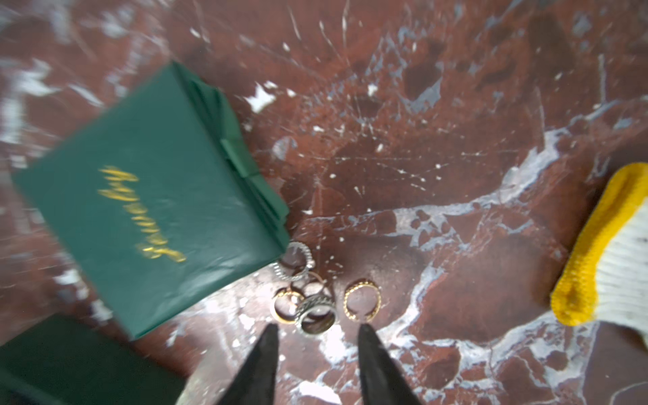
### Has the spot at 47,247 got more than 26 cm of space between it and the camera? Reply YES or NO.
NO

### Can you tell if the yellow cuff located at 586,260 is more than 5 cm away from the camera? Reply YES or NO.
YES

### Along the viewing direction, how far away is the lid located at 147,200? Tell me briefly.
The camera is 9.4 cm from the lid located at 147,200.

